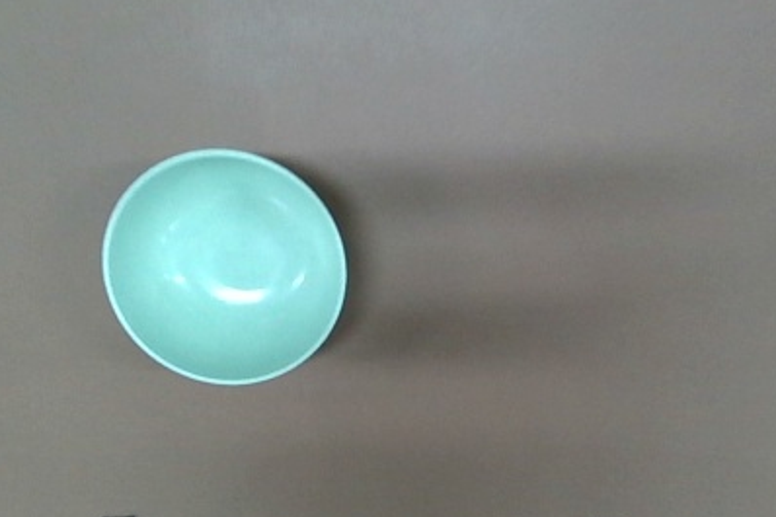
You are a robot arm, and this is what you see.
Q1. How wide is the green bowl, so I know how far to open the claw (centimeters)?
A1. Best guess: 14 centimetres.

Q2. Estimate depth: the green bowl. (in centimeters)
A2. Around 47 centimetres.

